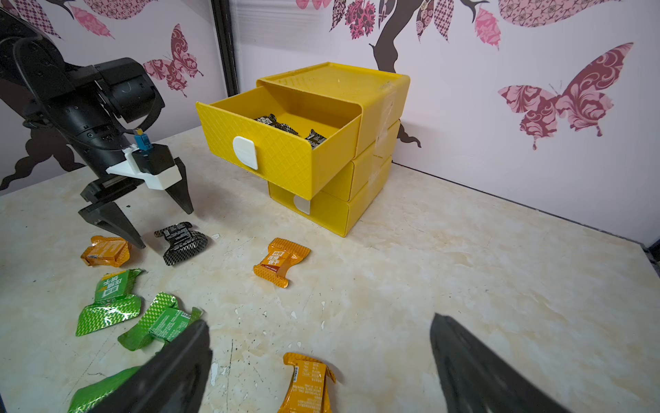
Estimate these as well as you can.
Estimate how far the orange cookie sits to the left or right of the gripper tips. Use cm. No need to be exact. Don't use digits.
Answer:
left: thirty-four centimetres
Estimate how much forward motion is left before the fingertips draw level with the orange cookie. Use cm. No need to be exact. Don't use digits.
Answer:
twenty-two centimetres
